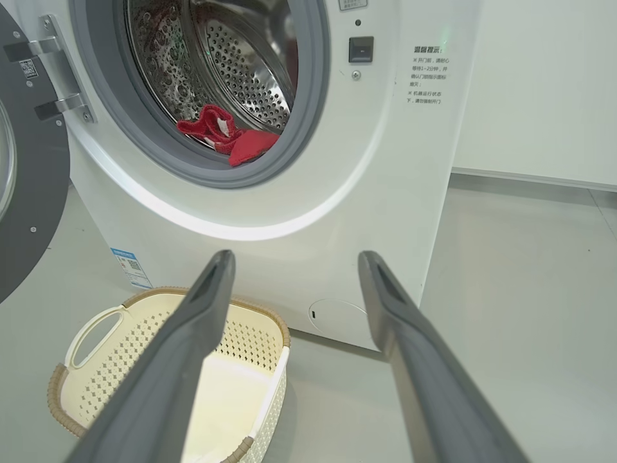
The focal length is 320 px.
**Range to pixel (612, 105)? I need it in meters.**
0.713 m.

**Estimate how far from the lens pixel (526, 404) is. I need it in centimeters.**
47.2 cm.

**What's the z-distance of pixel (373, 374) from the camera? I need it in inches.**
20.1 in.

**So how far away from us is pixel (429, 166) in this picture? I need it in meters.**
0.309 m.

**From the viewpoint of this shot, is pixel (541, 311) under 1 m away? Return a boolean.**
True

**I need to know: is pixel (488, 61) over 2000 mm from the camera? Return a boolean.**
False

